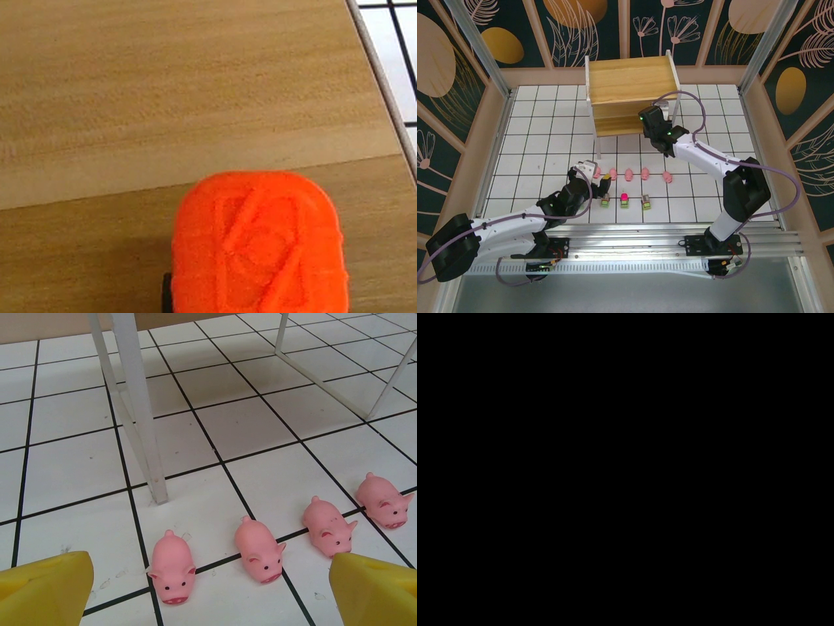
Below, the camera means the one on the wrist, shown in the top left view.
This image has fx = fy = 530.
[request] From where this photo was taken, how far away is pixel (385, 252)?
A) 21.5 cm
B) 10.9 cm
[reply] B)
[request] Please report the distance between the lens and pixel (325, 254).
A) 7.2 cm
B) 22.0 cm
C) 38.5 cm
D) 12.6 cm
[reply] A)
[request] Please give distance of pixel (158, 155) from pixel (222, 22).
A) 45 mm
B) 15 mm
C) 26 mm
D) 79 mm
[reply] A)
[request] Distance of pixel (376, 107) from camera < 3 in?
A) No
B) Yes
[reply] A)
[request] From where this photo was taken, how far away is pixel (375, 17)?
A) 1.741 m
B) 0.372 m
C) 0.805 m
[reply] B)
